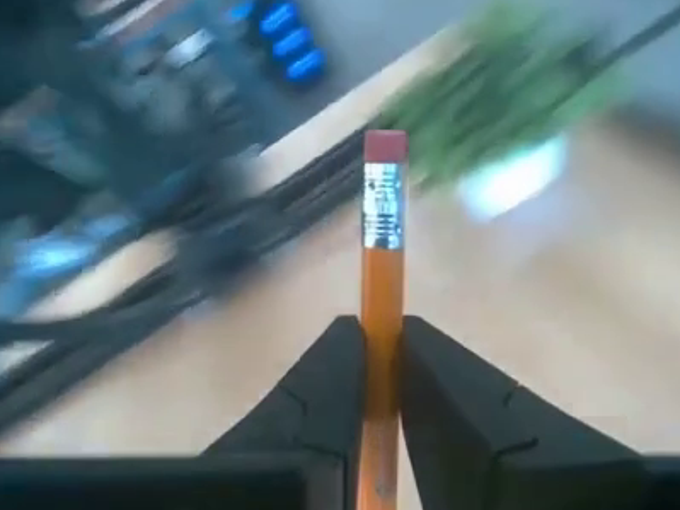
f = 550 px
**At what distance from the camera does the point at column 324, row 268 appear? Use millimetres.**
531

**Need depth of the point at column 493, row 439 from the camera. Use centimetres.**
6.2

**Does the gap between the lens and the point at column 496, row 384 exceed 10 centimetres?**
no

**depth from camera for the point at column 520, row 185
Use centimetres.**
45.8

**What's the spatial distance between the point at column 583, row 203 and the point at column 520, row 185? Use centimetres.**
5.1

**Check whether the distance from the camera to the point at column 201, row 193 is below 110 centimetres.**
yes

